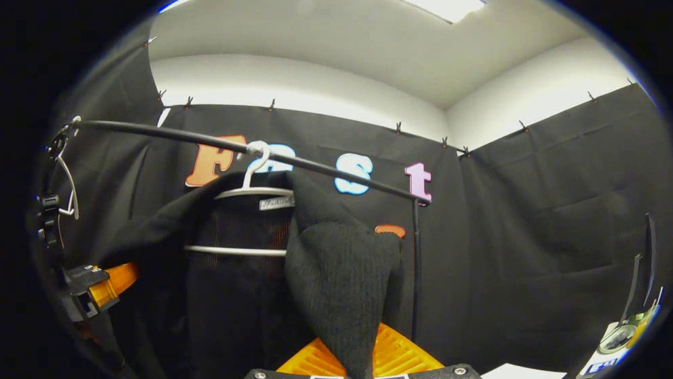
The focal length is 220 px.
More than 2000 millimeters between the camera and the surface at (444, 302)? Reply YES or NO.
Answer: NO.
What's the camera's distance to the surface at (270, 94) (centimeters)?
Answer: Seen from the camera, the surface at (270, 94) lies at a depth of 152.9 centimeters.
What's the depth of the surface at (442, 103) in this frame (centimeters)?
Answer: The camera is separated from the surface at (442, 103) by 209.2 centimeters.
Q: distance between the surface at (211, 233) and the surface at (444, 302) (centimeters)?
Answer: The actual distance between the surface at (211, 233) and the surface at (444, 302) is close to 118.3 centimeters.
